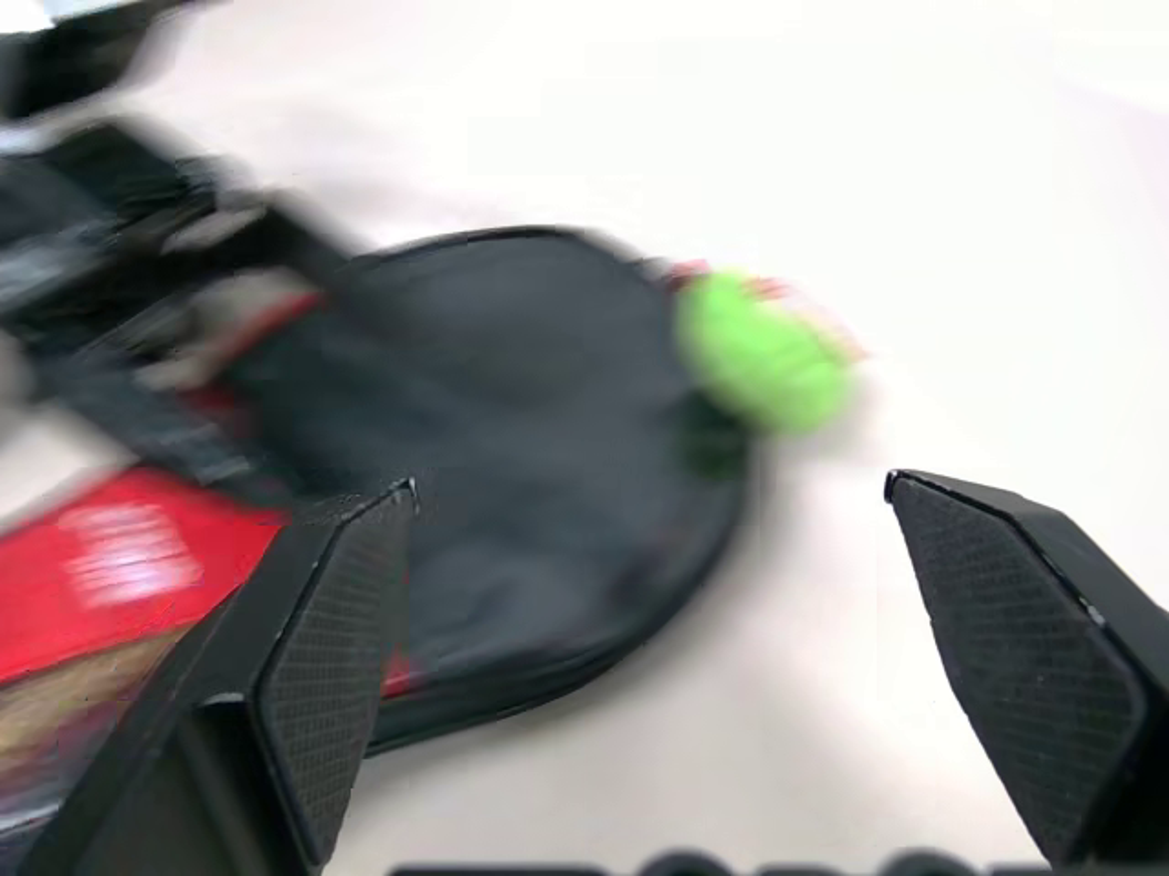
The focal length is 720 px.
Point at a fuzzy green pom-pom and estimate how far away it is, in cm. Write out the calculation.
Location: (764, 364)
Edge pixels: (722, 406), (786, 315)
Size in the image = √((786 - 722)² + (406 - 315)²) = 111 px
True size ≈ 3.5 cm
Distance = focal length · true size / size in the image = 720 · 3.5 / 111 = 22.7 cm
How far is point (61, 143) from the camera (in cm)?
17.9
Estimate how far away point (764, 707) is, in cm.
18.6
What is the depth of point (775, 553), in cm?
21.3
